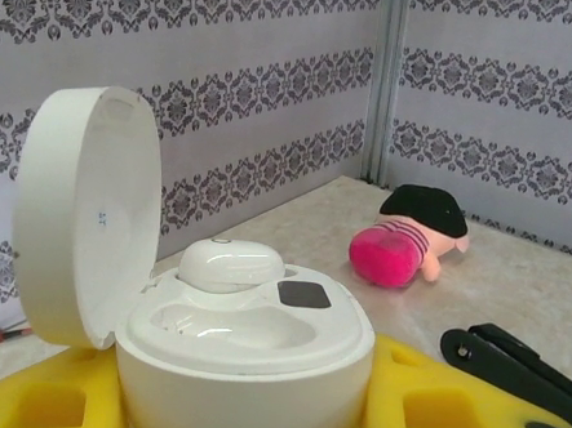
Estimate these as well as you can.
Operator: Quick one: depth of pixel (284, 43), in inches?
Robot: Maybe 28.8in.
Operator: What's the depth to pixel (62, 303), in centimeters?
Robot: Close to 6.1cm.
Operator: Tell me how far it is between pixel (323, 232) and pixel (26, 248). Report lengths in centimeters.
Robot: roughly 72.4cm
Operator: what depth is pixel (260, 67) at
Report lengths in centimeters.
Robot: Pixel (260, 67) sits about 71.1cm away.
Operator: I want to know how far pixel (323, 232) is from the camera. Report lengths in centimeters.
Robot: It's about 77.8cm away.
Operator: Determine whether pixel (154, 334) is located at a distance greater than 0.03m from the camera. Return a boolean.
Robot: True
